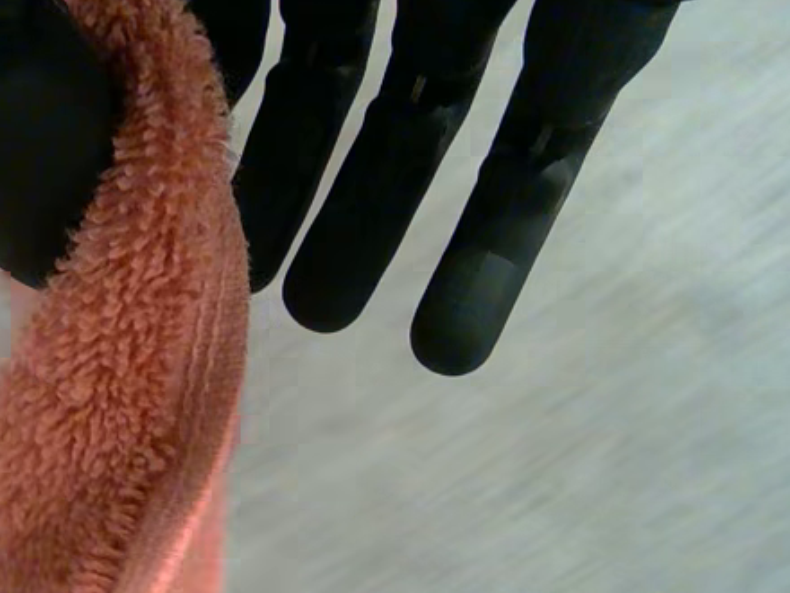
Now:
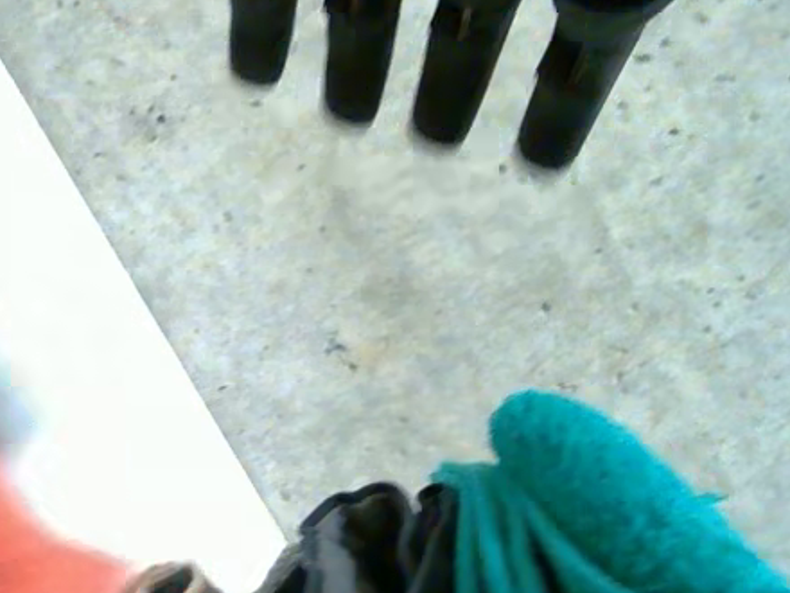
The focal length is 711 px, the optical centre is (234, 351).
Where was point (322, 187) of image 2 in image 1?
out of view
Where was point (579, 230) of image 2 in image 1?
out of view
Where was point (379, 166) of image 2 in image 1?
out of view
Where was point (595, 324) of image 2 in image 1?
out of view
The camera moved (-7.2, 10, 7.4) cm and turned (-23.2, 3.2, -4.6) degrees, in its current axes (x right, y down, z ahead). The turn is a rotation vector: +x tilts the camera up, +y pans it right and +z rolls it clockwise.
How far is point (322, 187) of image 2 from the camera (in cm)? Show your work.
In image 1: out of view, so can't triangulate
Depth ≈ 49.0 cm
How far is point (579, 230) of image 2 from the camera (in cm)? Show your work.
In image 1: out of view, so can't triangulate
Depth ≈ 47.7 cm
